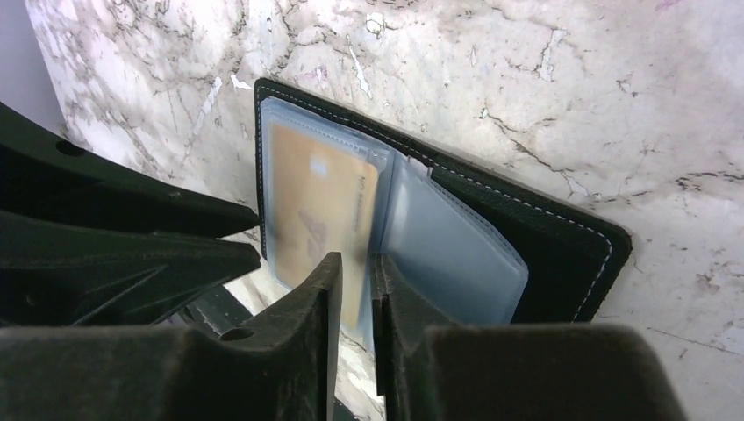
[request] From the fingertips, how far forward (along the gripper axis) is the tan credit card located at (324, 192)? Give it in centimeters.
[reply] 2.4 cm
[request] Left/right offset of the card holder located at (572, 247) with respect to the end effector? Give it in centimeters.
[reply] 5.9 cm to the right
[request] Camera view: the tan credit card located at (324, 192) left or right of the gripper?
[reply] Left
